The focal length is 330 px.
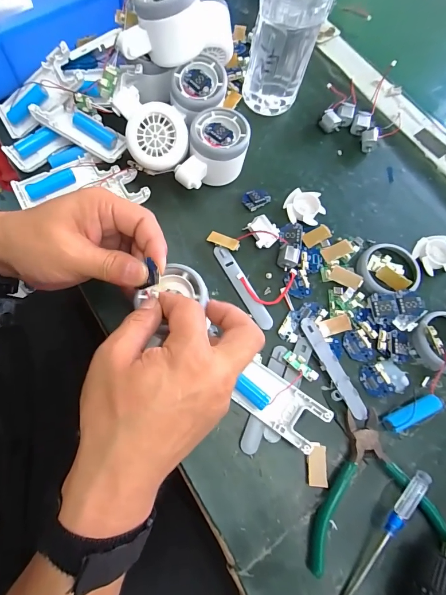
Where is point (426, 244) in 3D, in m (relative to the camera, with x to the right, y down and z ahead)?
(0.203, -0.054, 0.357)

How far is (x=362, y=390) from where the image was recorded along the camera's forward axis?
30.8cm

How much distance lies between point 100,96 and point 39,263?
22.4cm

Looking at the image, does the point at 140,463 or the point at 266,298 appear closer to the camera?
the point at 140,463

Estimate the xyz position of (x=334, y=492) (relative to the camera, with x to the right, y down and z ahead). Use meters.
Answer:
(0.087, 0.155, 0.273)

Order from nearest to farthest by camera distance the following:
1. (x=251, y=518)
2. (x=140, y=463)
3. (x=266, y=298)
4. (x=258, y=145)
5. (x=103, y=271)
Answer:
(x=140, y=463) → (x=103, y=271) → (x=251, y=518) → (x=266, y=298) → (x=258, y=145)

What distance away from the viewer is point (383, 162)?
1.307 ft

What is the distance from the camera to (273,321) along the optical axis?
1.050ft

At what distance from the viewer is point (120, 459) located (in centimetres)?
17.8

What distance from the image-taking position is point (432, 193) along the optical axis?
389 mm

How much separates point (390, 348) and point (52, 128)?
396 millimetres

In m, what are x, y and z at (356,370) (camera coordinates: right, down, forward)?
(0.119, 0.066, 0.314)

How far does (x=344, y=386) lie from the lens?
302 mm

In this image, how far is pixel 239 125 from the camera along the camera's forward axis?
1.085 feet

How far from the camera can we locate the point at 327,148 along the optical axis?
0.40 m

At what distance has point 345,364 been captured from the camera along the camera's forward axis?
0.32 metres

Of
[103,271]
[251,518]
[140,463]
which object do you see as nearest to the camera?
[140,463]

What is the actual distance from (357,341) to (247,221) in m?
0.16

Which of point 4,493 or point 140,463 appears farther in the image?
point 4,493

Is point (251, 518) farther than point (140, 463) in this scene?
Yes

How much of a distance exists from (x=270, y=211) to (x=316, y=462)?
0.24m

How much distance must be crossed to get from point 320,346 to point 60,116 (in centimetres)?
35.4

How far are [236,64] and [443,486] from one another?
495 mm
